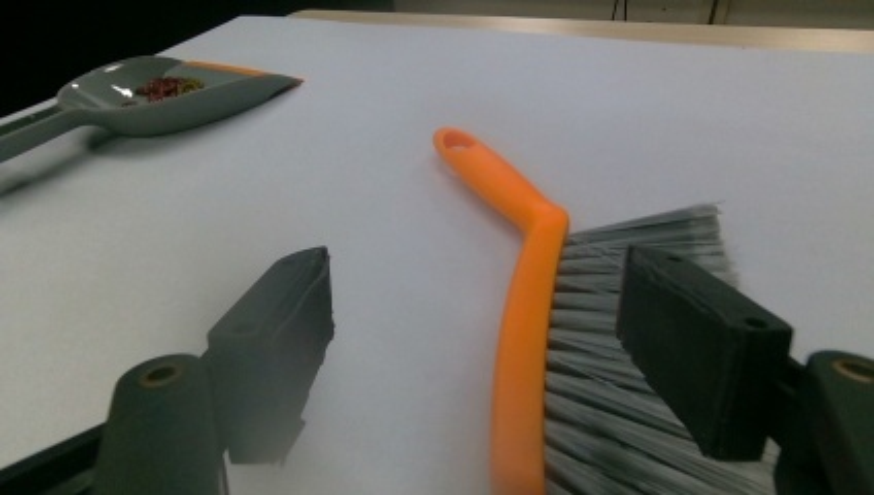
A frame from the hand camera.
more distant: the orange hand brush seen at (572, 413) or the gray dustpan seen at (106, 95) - The gray dustpan
